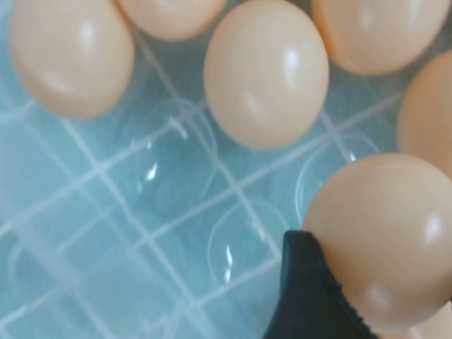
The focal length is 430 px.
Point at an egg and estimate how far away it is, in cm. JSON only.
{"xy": [73, 49], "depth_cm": 14.5}
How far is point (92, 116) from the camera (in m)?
0.165
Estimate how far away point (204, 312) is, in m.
0.209
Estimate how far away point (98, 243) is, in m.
0.207
